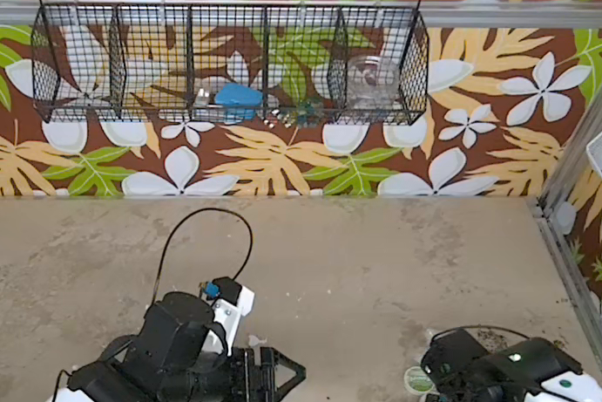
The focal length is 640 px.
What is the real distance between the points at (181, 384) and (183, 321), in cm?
8.9
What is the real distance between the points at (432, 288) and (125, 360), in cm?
65.7
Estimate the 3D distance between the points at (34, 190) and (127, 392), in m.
0.758
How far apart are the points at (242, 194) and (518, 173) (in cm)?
53.2
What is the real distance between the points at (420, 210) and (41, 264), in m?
0.716
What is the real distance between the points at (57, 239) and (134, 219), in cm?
14.7
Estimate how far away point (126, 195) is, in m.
1.277
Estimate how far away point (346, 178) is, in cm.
124.1
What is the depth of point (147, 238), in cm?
117.7
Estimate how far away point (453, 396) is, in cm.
67.9
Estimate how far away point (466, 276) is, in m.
1.134
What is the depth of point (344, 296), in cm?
109.5
